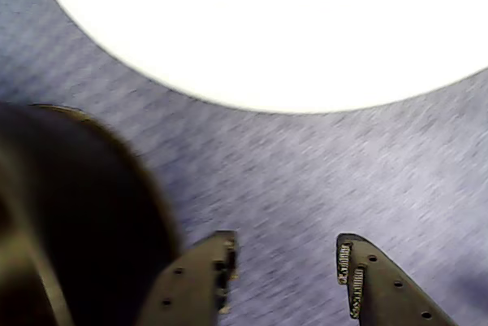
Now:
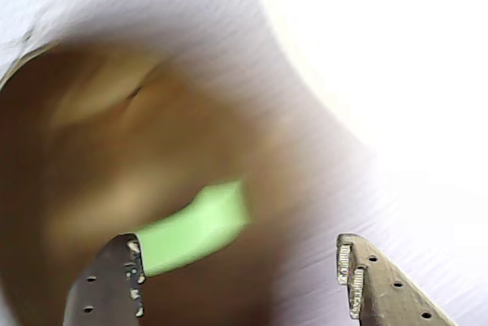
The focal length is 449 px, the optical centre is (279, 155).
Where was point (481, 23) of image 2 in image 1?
out of view
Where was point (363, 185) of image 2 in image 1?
[307, 58]
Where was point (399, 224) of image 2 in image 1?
[371, 88]
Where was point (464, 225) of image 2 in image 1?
[457, 62]
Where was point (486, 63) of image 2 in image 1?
out of view
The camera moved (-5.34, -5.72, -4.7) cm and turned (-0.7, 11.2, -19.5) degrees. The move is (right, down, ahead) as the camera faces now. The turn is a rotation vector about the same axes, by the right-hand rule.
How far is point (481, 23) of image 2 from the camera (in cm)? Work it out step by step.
Match in image 1: out of view, so can't triangulate
Depth by eye: about 20.4 cm
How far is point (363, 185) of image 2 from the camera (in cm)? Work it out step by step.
Match in image 1: (307, 58)
Lens distortion: small
Corrected for the turn = (307, 58) rotated by (0.7, -11.2, 19.5) degrees = (252, 52)
Disparity in y = 52 - 185 = -133 px
Pixels from centre = 52 - 155 = -103 px
Depth = (focal length * move down - pixels from centre * move ahead) / disparity = (449 * (-5.72) - (-103) * (-4.7)) / (-133) = (-2568.28 - 484.1) / (-133) = -3052.38 / (-133) = 23.0 cm
